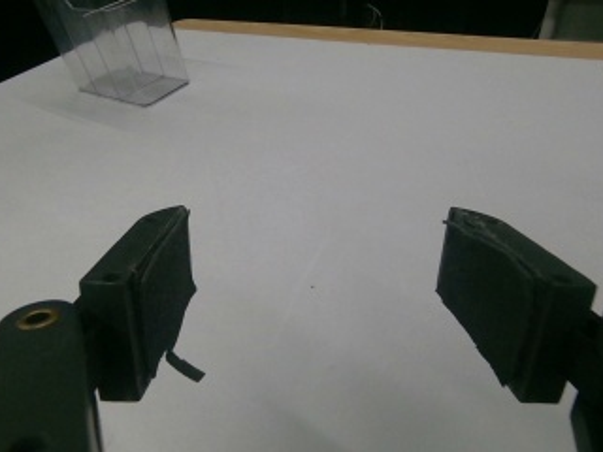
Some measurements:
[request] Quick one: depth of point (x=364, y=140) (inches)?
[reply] about 11.1 inches
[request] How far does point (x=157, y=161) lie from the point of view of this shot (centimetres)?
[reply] about 29.7 centimetres
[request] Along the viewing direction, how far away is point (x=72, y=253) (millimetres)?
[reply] about 232 millimetres
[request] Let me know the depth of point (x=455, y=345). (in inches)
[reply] about 6.4 inches
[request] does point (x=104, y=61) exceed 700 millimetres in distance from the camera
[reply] no
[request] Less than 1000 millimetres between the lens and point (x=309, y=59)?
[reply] yes
